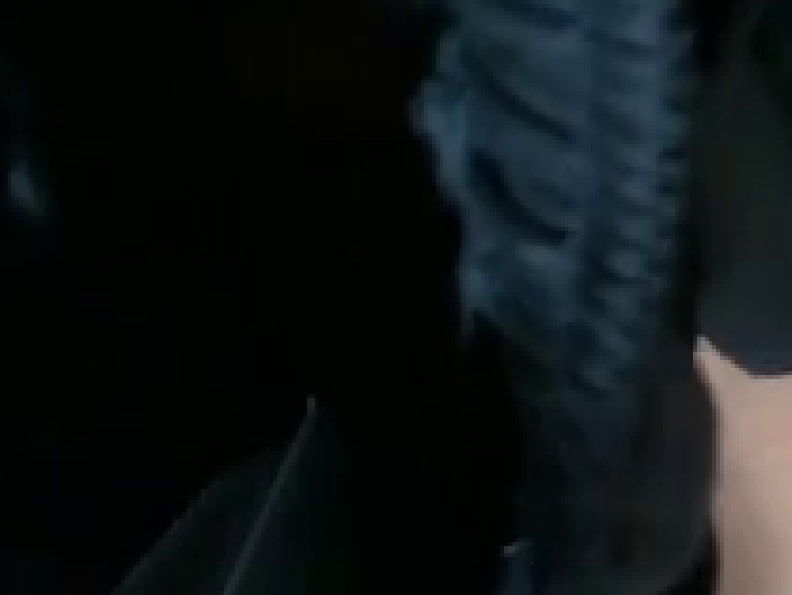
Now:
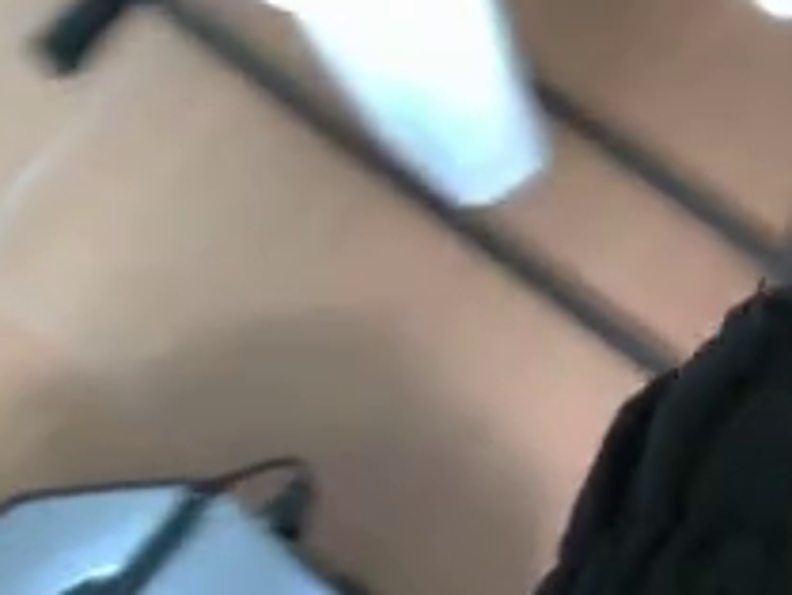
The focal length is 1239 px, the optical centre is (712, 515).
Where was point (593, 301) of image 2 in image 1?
out of view
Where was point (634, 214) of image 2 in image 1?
out of view
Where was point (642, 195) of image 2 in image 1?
out of view
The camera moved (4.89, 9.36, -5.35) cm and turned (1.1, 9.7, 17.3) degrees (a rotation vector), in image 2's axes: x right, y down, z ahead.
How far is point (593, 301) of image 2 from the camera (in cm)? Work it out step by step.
In image 1: out of view, so can't triangulate
Depth ≈ 126.2 cm
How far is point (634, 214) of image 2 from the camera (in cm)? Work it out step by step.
In image 1: out of view, so can't triangulate
Depth ≈ 127.5 cm
